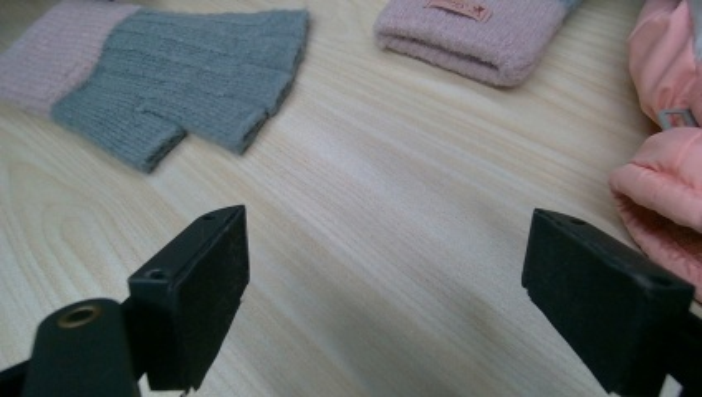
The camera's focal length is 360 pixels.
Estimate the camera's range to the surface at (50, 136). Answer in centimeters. 18.2 cm
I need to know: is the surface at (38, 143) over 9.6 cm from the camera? yes
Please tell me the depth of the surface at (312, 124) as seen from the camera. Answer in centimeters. 16.9 cm
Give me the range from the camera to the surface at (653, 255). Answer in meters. 0.119 m
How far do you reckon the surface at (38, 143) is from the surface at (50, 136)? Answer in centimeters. 0.6 cm
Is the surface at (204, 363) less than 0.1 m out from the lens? yes
